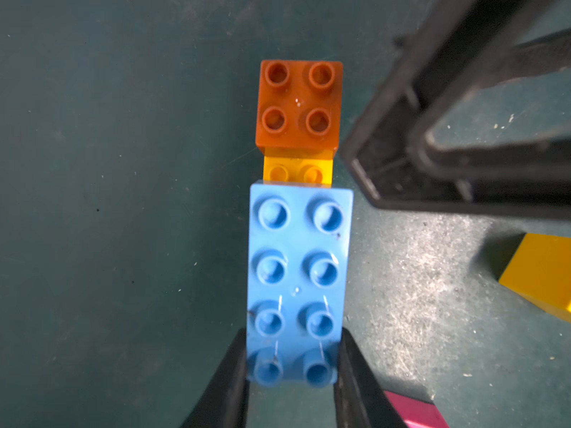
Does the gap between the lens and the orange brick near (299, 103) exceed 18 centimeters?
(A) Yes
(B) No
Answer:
B
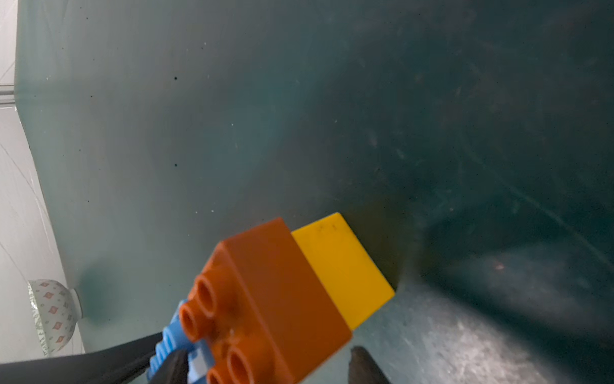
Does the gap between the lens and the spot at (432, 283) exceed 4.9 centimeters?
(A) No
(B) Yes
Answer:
B
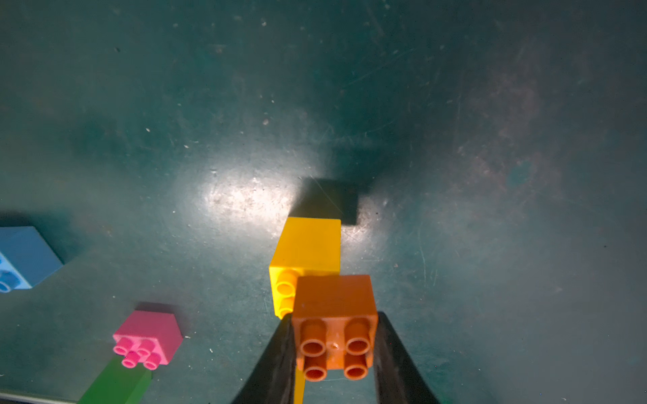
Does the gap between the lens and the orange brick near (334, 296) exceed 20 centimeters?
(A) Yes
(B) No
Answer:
B
